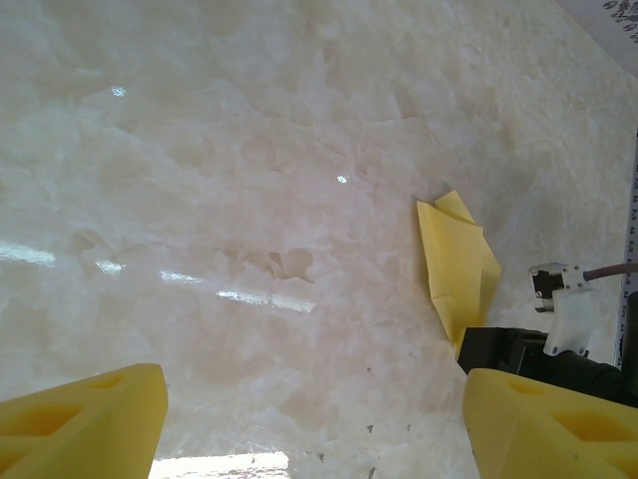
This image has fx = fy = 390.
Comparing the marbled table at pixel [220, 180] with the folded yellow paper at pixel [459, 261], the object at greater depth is the folded yellow paper.
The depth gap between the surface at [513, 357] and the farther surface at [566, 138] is 8.5in.
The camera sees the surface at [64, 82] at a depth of 9.4in.
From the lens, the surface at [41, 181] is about 9.2in away.
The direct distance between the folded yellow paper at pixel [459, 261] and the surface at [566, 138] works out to 11.5in.
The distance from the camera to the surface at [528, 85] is 19.3in.
